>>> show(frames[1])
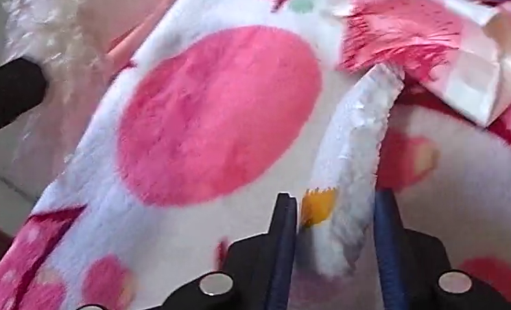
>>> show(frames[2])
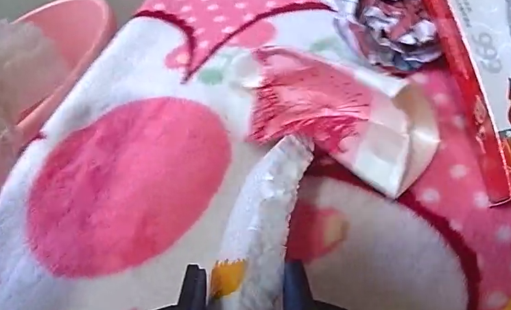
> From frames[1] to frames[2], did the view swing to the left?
no
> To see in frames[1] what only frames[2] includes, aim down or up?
up
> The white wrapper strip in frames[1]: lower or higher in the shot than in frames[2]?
higher
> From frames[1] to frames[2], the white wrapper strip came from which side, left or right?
right
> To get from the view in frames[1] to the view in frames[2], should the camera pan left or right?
right
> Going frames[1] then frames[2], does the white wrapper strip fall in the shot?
yes
